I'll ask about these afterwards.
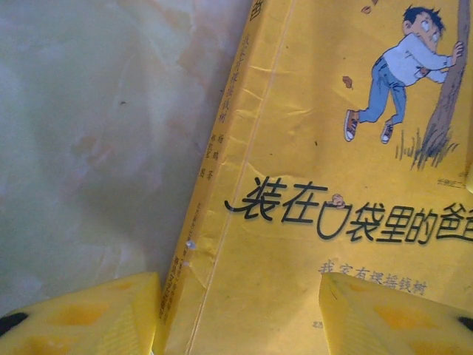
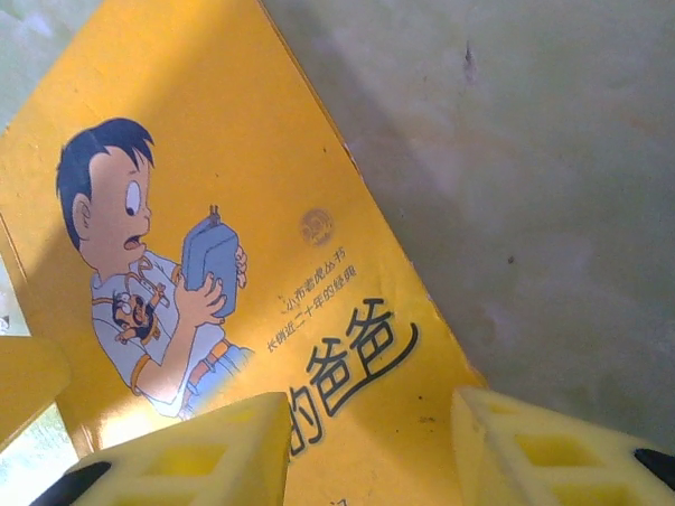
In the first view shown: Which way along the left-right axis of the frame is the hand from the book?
Left.

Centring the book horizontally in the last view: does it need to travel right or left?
Right.

